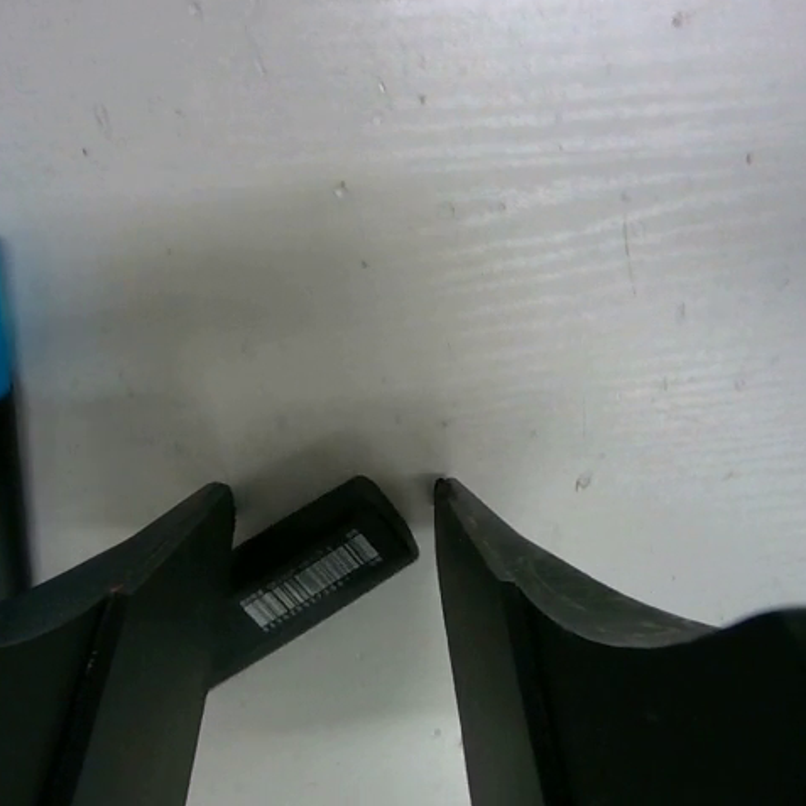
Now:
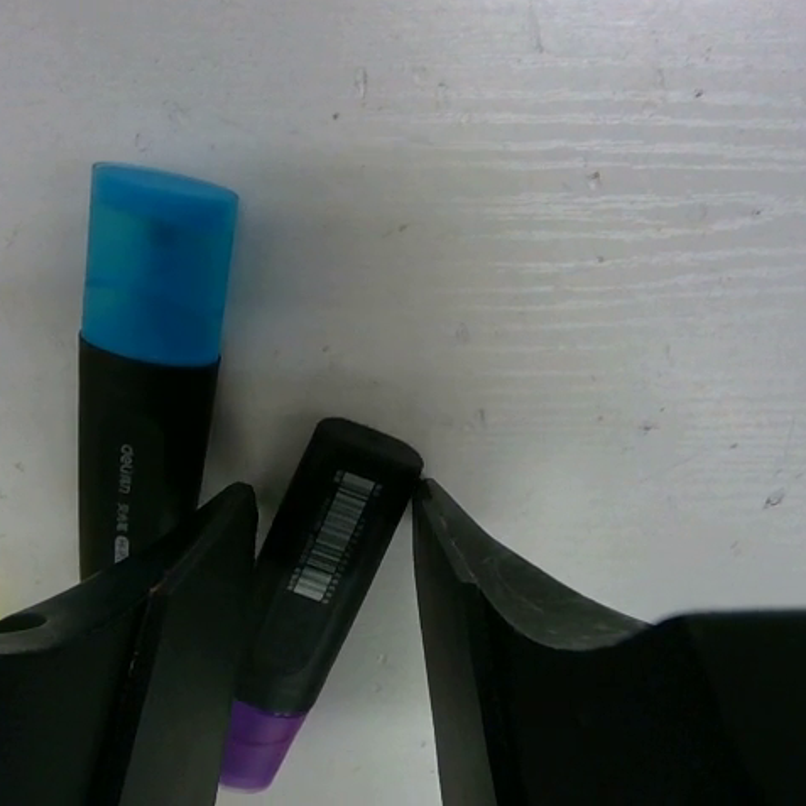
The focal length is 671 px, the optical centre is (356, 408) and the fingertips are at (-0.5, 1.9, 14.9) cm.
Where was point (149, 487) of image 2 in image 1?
out of view
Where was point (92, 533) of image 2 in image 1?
out of view
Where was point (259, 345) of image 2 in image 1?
[55, 375]
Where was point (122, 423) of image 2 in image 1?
out of view
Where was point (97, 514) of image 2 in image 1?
out of view
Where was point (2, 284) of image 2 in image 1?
out of view
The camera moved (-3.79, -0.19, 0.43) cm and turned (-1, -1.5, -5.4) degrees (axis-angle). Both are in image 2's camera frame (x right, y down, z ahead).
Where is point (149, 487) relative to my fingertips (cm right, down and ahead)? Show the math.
In image 1: out of view, so can't triangulate
Depth by eye ≈ 13.7 cm
Right of the camera = (x - centre x) · depth / focal length = (149 - 356) · 13.7 / 671 = -4.2 cm
Down from the camera = (y - centre y) · depth / focal length = (487 - 408) · 13.7 / 671 = 1.6 cm
Offset = (right, down, depth) - fingertips = (-4.2, 1.6, 13.7) - (-0.5, 1.9, 14.9) = (-3.7, -0.3, -1.2) cm
Between the fingers? maybe
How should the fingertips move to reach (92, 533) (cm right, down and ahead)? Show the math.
In image 1: out of view, so can't triangulate
Depth by eye ≈ 14.6 cm
Right of the camera = (x - centre x) · depth / focal length = (92 - 356) · 14.6 / 671 = -5.7 cm
Down from the camera = (y - centre y) · depth / focal length = (533 - 408) · 14.6 / 671 = 2.7 cm
Offset = (right, down, depth) - fingertips = (-5.7, 2.7, 14.6) - (-0.5, 1.9, 14.9) = (-5.2, 0.8, -0.3) cm
Between the fingers? no
